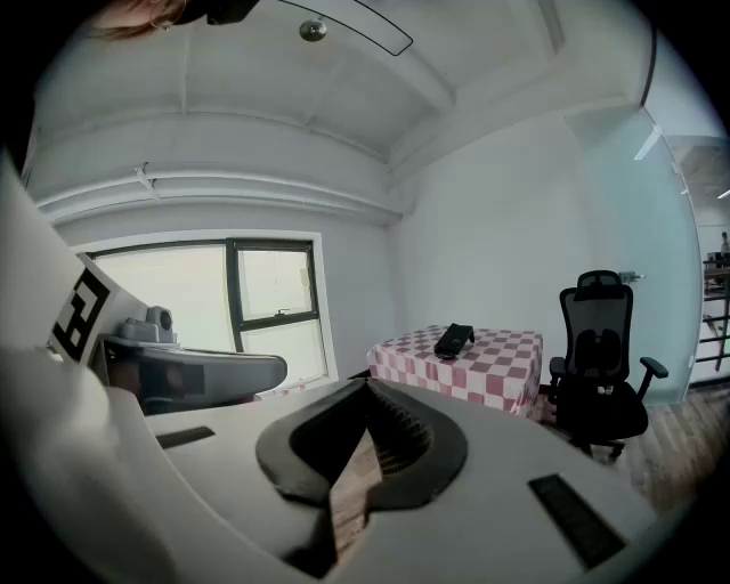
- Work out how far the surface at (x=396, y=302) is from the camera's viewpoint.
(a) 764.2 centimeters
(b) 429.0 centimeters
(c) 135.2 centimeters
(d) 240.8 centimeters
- d
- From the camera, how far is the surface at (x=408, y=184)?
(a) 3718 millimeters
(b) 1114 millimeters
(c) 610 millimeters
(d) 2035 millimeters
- d
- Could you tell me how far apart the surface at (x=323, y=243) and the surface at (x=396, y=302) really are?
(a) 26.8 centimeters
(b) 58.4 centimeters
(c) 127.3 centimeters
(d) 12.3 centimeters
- c
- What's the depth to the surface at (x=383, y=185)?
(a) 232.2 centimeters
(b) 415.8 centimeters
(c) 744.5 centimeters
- a
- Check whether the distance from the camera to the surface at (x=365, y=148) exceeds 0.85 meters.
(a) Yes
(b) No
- a
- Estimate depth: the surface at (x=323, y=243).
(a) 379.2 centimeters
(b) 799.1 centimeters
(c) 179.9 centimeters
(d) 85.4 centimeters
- c
